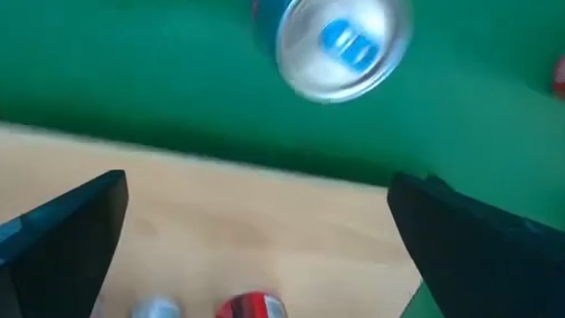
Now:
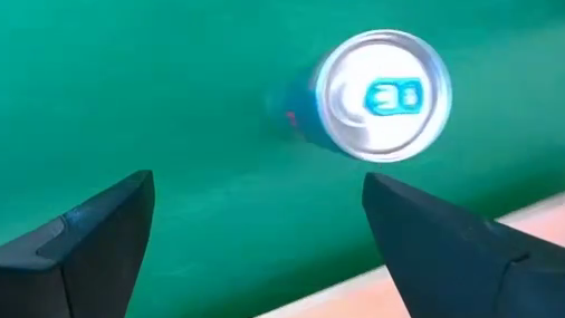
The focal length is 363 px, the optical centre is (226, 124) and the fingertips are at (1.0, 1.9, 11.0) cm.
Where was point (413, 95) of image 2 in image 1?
[362, 55]
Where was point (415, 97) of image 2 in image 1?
[362, 58]
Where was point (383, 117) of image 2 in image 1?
[325, 57]
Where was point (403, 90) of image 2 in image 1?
[358, 46]
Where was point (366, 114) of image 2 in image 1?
[315, 45]
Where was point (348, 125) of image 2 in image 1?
[296, 45]
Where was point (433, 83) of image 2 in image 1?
[385, 56]
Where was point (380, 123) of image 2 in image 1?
[319, 60]
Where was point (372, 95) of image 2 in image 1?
[332, 32]
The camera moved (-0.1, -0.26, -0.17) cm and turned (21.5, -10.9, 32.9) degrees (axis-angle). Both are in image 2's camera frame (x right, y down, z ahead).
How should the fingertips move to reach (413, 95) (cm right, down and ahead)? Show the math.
Same point in image 1: (362, 55)
Lens distortion: small
Corrected for the turn = (362, 55) rotated by (-21.5, 10.9, -32.9) degrees = (412, 99)
Disparity in y = 99 − 95 = 4 px, too small to triangulate
Estimated depth ≈ 14.3 cm
Right of the camera = (x − centre x) × depth / focal length = (413 − 226) × 14.3 / 363 = 7.4 cm
Down from the camera = (y − centre y) × depth / focal length = (95 − 124) × 14.3 / 363 = -1.1 cm
From the fingertips = (right, down, depth) − fingertips = (7.4, -1.1, 14.3) − (1.0, 1.9, 11.0) = (6.4, -3.0, 3.3) cm
Would closing now pinch that exact spot? no
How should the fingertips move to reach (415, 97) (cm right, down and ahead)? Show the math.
Same point in image 1: (362, 58)
Lens distortion: small
Corrected for the turn = (362, 58) rotated by (-21.5, 10.9, -32.9) degrees = (414, 102)
Disparity in y = 102 − 97 = 5 px, too small to triangulate
Estimated depth ≈ 14.3 cm
Right of the camera = (x − centre x) × depth / focal length = (415 − 226) × 14.3 / 363 = 7.4 cm
Down from the camera = (y − centre y) × depth / focal length = (97 − 124) × 14.3 / 363 = -1.1 cm
From the fingertips = (right, down, depth) − fingertips = (7.4, -1.1, 14.3) − (1.0, 1.9, 11.0) = (6.4, -3.0, 3.3) cm
Would closing now pinch that exact spot? no
